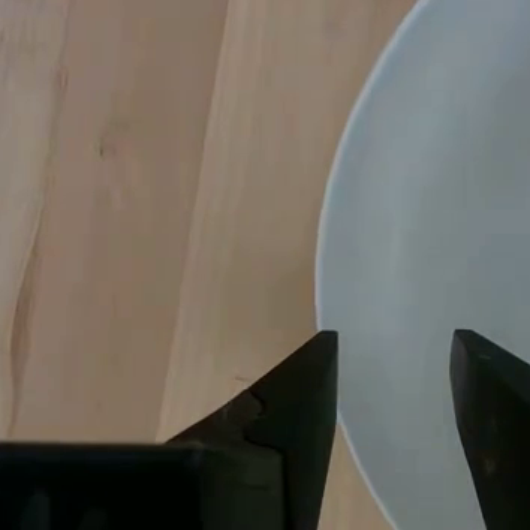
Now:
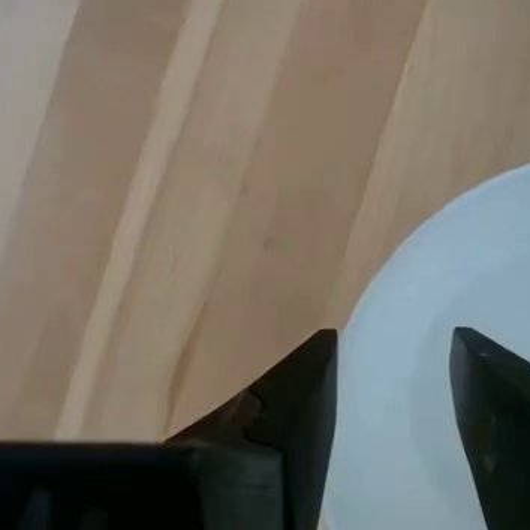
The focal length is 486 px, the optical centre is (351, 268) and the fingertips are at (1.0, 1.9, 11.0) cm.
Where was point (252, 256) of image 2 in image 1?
[89, 167]
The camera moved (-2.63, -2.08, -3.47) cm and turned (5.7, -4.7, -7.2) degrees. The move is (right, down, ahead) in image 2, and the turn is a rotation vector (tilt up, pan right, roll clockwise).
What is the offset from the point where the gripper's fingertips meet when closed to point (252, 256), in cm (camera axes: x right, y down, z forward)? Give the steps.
Same point in image 1: (89, 167)
Lens distortion: small
With the camera's turn undone = (89, 167) rotated by (-5.7, 4.7, 7.2) degrees = (153, 192)
Parallax in x = 153 - 252 = -99 px
Pixels from centre = 153 - 351 = -198 px
Depth = (focal length * move right - pixels from centre * move ahead) / parallax = (486 * (-2.63) - (-198) * (-3.47)) / (-99) = (-1278.18 - 687.06) / (-99) = -1965.24 / (-99) = 19.9 cm
Right of the camera = (x - centre x) * depth / focal length = (252 - 351) * 19.9 / 486 = -4.1 cm
Down from the camera = (y - centre y) * depth / focal length = (256 - 268) * 19.9 / 486 = -0.5 cm
Offset = (right, down, depth) - fingertips = (-4.1, -0.5, 19.9) - (1.0, 1.9, 11.0) = (-5.1, -2.4, 8.9) cm
Between the fingers? no
